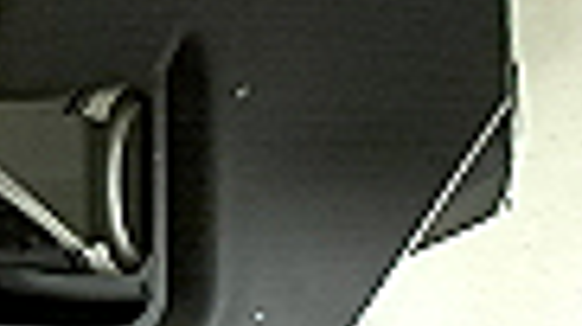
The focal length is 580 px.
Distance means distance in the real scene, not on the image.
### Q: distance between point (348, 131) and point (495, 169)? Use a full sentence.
The segment joining point (348, 131) and point (495, 169) has a length of 10 centimeters.

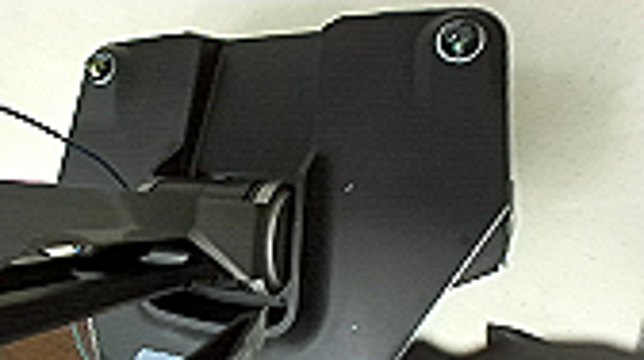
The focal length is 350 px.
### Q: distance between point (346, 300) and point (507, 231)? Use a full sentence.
The segment joining point (346, 300) and point (507, 231) has a length of 19 centimeters.

